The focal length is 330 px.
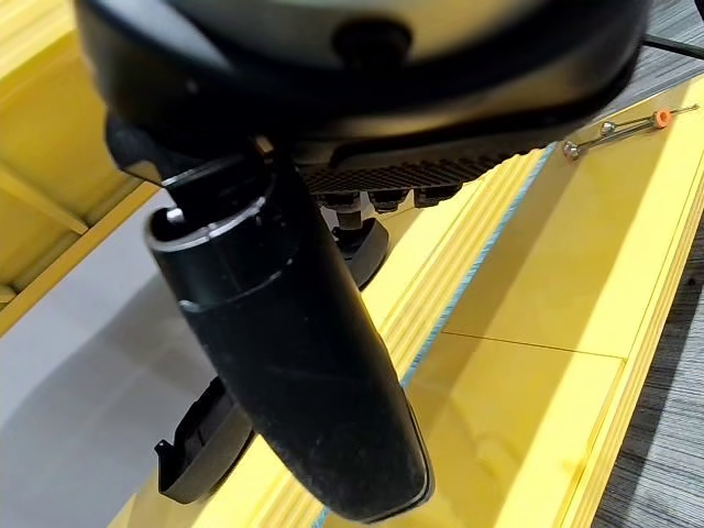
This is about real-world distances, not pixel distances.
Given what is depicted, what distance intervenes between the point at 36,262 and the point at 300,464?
69.9 cm

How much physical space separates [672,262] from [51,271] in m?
1.049

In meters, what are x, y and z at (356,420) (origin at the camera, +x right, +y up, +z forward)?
(0.001, -0.033, 0.074)

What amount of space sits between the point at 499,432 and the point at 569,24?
67.3 centimetres

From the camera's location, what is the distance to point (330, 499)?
83 mm

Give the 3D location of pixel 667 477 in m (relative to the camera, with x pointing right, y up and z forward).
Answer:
(0.518, -0.339, 0.535)

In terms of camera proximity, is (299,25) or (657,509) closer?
(299,25)

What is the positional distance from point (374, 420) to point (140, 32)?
3.12 inches

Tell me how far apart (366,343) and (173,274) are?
0.135ft

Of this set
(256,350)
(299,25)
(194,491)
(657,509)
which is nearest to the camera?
(299,25)

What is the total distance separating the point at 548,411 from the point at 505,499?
0.155 metres

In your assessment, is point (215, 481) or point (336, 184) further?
point (215, 481)

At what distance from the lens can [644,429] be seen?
60.6cm

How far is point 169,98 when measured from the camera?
0.049 metres

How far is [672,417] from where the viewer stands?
0.585 m

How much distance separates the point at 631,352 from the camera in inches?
20.41

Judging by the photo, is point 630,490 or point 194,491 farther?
point 630,490

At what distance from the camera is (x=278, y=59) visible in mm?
46

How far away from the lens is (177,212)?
0.198ft

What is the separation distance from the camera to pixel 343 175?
0.227 ft

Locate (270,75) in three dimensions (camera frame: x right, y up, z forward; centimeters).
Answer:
(-1.1, 2.8, 4.7)

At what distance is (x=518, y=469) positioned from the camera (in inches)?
20.76

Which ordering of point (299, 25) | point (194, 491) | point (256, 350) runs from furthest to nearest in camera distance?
point (194, 491) > point (256, 350) > point (299, 25)
